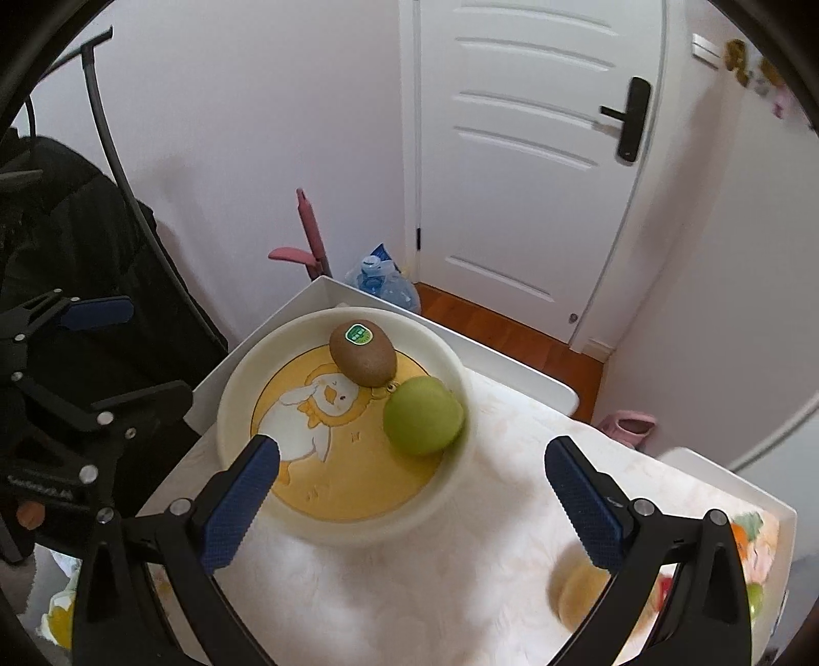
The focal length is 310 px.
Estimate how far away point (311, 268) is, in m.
0.484
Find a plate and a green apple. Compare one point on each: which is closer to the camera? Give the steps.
Plate: at (240, 379), depth ≈ 23.7 cm
Green apple: at (423, 415), depth ≈ 20.0 cm
Depths: 20.0 < 23.7
Closer: green apple
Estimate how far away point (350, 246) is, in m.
1.044
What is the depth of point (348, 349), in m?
0.245
